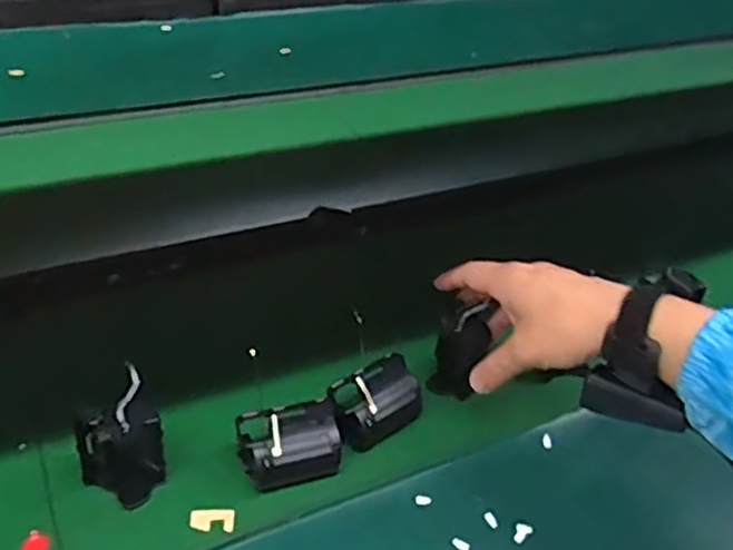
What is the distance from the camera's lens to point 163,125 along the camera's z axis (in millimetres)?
955

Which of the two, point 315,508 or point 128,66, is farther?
point 128,66

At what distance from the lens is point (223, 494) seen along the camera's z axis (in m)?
0.514

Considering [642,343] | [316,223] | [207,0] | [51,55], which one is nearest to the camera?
[642,343]

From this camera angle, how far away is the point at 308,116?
1.022 metres

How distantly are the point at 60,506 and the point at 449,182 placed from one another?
0.653m

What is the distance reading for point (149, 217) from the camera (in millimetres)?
900

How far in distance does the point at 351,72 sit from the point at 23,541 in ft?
2.977

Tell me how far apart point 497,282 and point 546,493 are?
15.5 cm

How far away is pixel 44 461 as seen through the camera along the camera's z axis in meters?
0.520

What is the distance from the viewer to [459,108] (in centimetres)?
116.9

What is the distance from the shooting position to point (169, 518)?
1.621 ft

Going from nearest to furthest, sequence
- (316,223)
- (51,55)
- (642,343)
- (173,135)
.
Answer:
(642,343) < (316,223) < (173,135) < (51,55)

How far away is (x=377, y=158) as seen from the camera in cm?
97.1

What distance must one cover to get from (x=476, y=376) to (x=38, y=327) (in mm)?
463

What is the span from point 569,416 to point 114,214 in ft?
1.929

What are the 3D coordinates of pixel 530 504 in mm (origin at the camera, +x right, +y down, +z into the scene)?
(116, 162, 509)

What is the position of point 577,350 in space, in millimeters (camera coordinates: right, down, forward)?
(138, 49, 472)

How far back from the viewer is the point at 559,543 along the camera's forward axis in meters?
0.491

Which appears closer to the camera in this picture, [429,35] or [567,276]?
[567,276]

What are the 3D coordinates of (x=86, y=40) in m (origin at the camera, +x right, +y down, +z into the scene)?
(-0.447, -0.375, 1.154)

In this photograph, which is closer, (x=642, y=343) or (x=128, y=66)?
(x=642, y=343)

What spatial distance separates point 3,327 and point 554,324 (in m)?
0.540
